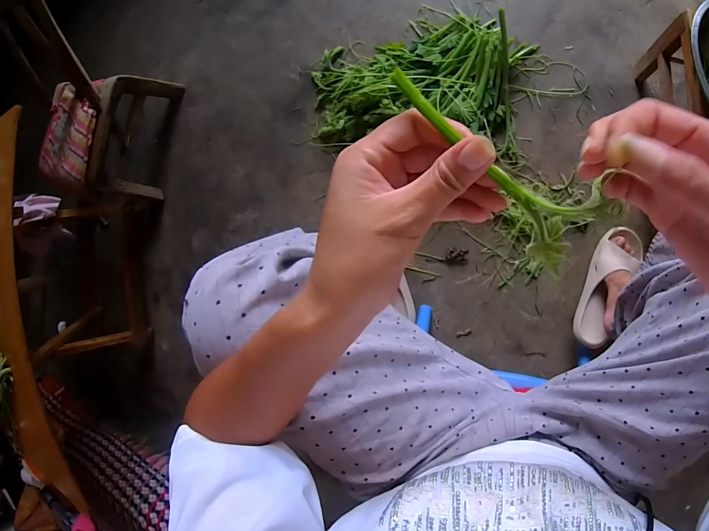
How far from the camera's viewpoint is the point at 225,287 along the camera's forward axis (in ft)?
1.076

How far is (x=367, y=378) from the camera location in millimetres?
386

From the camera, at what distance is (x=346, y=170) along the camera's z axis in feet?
0.643

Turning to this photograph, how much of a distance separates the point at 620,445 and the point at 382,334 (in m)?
0.300

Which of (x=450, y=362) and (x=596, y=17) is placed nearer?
(x=450, y=362)

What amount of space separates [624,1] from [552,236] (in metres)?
0.825

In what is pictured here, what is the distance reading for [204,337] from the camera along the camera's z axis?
32.2 centimetres

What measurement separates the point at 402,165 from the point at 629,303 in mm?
484

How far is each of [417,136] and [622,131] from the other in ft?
0.333

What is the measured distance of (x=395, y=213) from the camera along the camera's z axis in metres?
0.179

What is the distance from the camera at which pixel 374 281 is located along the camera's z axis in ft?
0.619

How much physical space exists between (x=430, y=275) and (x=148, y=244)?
2.716ft

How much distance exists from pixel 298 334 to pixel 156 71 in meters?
1.122

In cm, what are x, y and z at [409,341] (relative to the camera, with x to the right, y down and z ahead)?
(6.5, 9.1, 45.4)

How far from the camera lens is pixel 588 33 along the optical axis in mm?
594

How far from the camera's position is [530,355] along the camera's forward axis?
0.740 m

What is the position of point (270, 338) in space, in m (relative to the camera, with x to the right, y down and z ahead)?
(-0.051, 0.043, 0.226)

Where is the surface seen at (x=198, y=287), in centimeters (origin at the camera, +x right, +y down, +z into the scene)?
(-14.9, 1.9, 34.3)

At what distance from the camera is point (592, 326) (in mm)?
601
